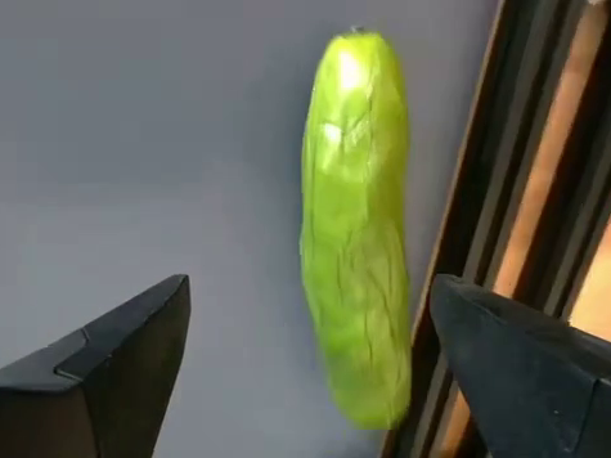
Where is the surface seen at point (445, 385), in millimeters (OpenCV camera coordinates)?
(74, 82, 225)

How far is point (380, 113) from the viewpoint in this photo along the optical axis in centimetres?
13.5

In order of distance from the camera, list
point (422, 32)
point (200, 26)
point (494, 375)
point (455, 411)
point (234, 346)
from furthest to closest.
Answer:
point (455, 411)
point (234, 346)
point (422, 32)
point (200, 26)
point (494, 375)

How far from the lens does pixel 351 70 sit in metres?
0.135

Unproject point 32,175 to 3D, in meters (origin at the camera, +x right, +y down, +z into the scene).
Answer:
(-0.096, -0.019, 0.142)

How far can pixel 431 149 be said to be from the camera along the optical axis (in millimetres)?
187

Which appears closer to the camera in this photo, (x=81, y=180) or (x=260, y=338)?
(x=81, y=180)

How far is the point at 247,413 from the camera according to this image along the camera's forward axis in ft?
0.693

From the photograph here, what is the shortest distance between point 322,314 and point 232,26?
10.9 cm

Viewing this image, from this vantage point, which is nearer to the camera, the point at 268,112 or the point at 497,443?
the point at 497,443

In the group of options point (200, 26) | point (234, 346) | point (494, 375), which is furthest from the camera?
point (234, 346)

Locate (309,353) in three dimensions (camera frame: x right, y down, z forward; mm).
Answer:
(2, 62, 209)

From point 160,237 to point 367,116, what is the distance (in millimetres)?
92

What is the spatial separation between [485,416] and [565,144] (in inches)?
6.22

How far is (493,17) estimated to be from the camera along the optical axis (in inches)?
6.83

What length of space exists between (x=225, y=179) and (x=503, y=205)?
119 mm

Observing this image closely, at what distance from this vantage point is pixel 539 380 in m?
0.072

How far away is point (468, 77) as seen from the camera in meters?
0.180

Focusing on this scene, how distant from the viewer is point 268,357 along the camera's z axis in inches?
7.96

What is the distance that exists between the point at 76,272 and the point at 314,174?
10.0cm

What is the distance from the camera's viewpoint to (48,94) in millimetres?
135

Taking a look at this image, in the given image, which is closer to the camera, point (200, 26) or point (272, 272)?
point (200, 26)

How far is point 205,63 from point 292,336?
0.415 ft
